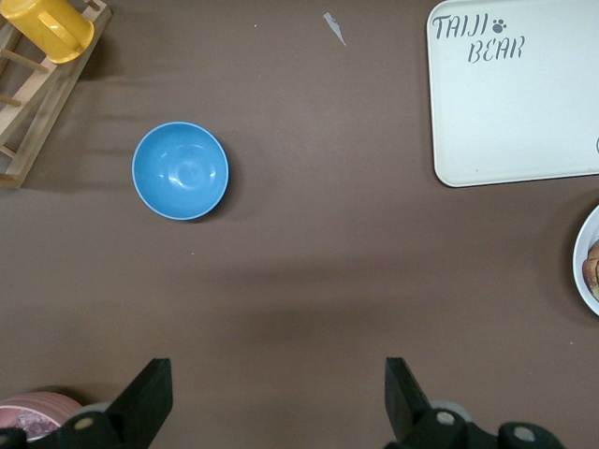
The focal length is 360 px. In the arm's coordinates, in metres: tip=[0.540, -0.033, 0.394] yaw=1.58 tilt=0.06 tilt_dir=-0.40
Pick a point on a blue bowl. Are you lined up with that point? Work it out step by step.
Blue bowl: at (180, 168)
Spot straight below the gripper: (302, 232)
Offset right in the picture ≈ -0.179 m
Offset up in the picture ≈ 0.101 m
Picture right, in the arm's axes = (cos(yaw), sin(yaw)) = (cos(1.58), sin(1.58)) = (-0.009, 1.000)
Picture up, in the arm's axes = (-sin(yaw), cos(yaw)) = (-1.000, -0.009)
Move = offset right × picture right + offset up × picture up = -0.179 × (-0.009, 1.000) + 0.101 × (-1.000, -0.009) = (-0.099, -0.180) m
New position = tip + move = (0.540, -0.033) + (-0.099, -0.180) = (0.441, -0.213) m
Length of the move = √((-0.099)² + (-0.180)²) = 0.205 m
Lined up (within 0.02 m)? 0.205 ≥ 0.02, so no
